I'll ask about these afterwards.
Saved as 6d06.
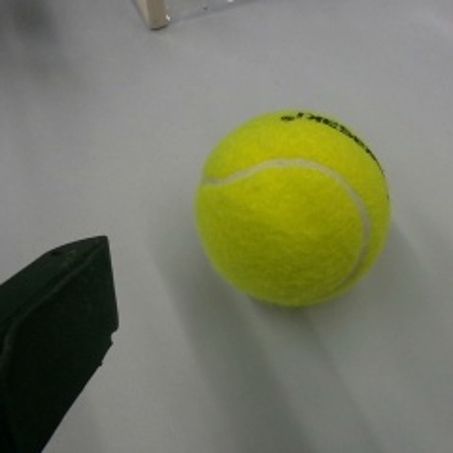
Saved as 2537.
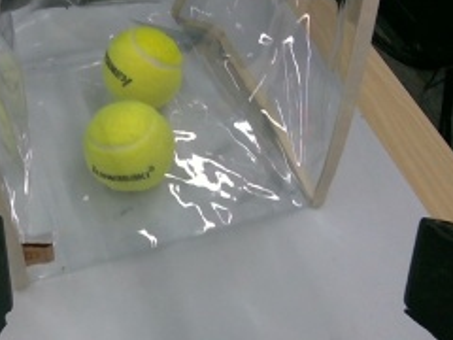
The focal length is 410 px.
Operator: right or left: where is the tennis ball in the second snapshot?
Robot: left
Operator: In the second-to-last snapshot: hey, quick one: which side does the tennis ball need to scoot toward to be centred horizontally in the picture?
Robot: left
